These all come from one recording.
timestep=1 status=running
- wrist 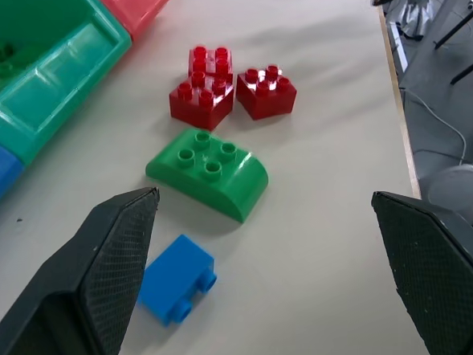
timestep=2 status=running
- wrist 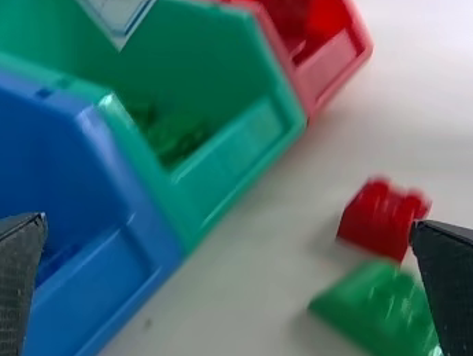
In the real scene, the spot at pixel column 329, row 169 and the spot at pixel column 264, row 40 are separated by 0.079 meters, point to point.
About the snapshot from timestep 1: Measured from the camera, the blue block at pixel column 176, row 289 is 0.125 meters away.
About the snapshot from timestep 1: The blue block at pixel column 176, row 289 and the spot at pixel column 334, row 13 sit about 0.328 meters from each other.
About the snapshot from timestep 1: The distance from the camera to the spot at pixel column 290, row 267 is 0.145 meters.
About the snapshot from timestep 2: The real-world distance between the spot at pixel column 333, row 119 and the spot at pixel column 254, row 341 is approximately 0.186 meters.
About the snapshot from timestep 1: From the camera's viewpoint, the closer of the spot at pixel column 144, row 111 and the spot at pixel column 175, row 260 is the spot at pixel column 175, row 260.
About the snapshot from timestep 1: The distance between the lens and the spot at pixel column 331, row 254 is 0.149 meters.
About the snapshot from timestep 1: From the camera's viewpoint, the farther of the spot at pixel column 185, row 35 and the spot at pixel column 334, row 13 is the spot at pixel column 334, row 13.
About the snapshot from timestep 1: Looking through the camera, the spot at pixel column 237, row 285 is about 0.139 meters away.
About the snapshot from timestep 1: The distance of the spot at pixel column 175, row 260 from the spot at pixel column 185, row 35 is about 0.225 meters.
